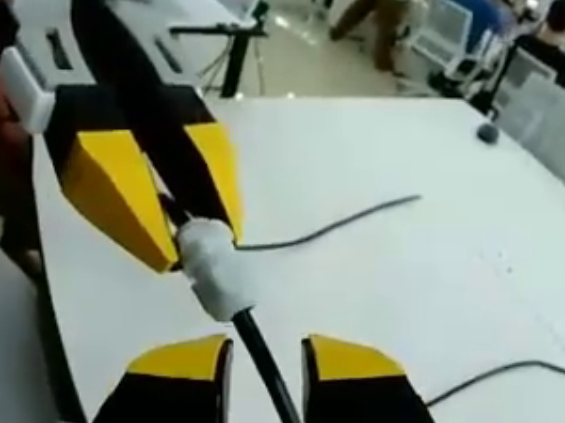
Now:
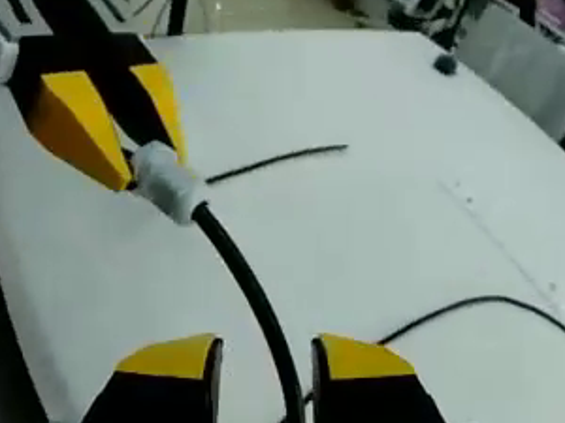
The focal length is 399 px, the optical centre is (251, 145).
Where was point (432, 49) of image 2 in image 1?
[474, 117]
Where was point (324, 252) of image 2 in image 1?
[376, 319]
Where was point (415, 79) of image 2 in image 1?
[458, 149]
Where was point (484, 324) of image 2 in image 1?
[521, 386]
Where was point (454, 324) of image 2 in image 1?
[494, 387]
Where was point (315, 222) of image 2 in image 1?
[368, 290]
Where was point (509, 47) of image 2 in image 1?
[545, 110]
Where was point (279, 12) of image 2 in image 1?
[322, 71]
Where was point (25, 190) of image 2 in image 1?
[89, 242]
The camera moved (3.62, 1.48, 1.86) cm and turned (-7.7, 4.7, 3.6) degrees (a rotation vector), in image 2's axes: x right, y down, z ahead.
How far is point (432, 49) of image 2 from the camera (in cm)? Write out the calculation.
Match in image 1: (474, 117)
Lens distortion: too large to triangulate
Estimated depth ≈ 109.3 cm
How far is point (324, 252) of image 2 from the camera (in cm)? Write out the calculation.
Match in image 1: (376, 319)
Lens distortion: too large to triangulate
Estimated depth ≈ 41.3 cm
